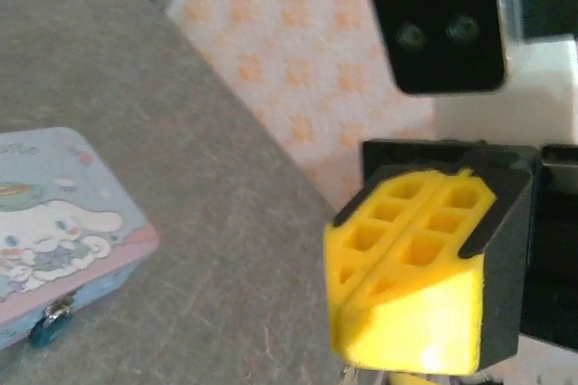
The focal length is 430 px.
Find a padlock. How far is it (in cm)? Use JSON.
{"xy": [49, 325], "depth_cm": 30.7}
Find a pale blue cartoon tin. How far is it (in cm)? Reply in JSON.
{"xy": [38, 226], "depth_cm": 29.4}
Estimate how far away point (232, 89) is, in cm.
78.8
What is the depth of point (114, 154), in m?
0.478
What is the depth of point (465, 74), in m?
0.138
